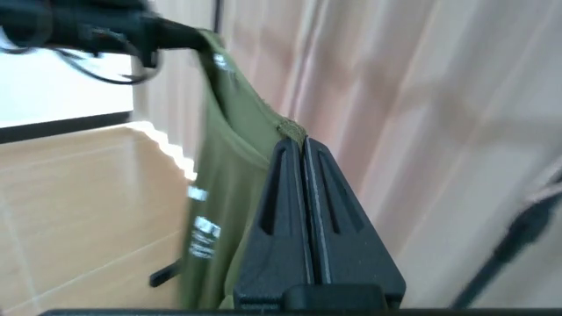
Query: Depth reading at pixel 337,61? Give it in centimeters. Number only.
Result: 77.7
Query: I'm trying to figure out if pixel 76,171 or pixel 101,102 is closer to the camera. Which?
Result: pixel 76,171
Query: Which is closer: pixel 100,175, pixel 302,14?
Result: pixel 302,14
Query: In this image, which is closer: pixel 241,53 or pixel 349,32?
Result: pixel 349,32
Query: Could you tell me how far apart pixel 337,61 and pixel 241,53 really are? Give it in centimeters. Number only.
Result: 37.9
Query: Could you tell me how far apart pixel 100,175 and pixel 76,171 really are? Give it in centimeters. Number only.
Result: 12.4
